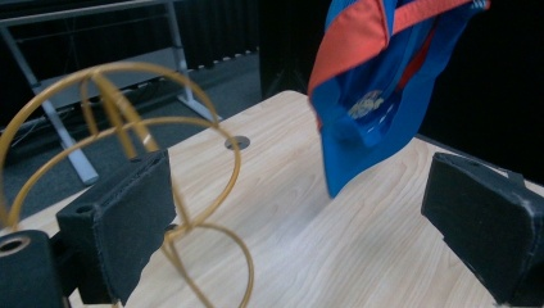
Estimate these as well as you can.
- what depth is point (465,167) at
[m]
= 0.080
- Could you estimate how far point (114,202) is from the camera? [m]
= 0.064
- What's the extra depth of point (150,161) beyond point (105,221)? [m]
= 0.023
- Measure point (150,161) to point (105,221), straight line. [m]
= 0.026
